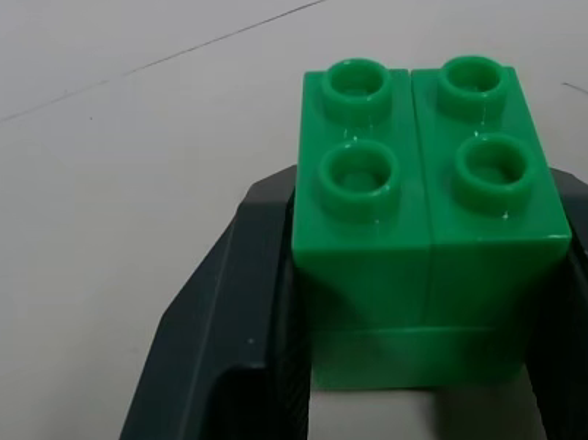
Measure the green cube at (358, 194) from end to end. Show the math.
Physical size ≈ 3.8 cm
Opposite edges: (352, 60), (365, 327)
Size in pixels = √((365 - 352)² + (327 - 60)²) = 267 px
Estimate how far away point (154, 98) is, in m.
0.15
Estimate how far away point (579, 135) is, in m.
0.13
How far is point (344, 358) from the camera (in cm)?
8.6
